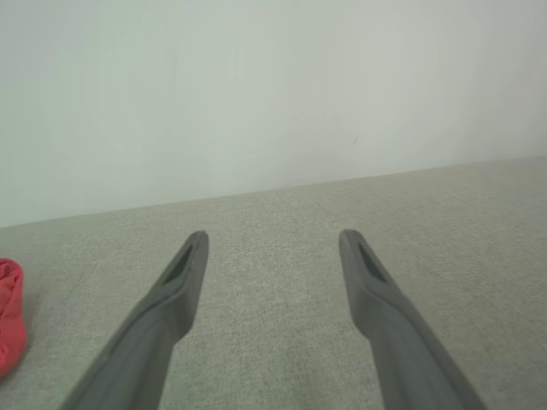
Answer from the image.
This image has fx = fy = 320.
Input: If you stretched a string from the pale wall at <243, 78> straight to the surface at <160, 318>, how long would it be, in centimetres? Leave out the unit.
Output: 44.4
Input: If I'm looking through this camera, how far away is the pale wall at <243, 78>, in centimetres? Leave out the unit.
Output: 46.4
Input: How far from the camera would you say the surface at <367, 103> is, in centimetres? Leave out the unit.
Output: 51.7
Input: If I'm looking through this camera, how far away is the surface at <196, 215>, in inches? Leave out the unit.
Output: 12.2
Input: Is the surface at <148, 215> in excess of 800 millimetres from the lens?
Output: No.
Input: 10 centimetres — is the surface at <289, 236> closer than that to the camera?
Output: No.
